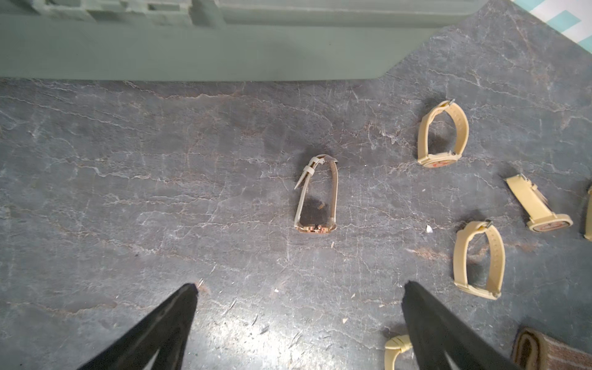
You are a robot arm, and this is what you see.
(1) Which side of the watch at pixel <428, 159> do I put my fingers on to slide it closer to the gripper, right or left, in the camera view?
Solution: right
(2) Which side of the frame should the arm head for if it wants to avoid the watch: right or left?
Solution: left
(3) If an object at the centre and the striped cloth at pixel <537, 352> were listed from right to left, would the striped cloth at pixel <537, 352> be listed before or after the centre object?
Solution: before
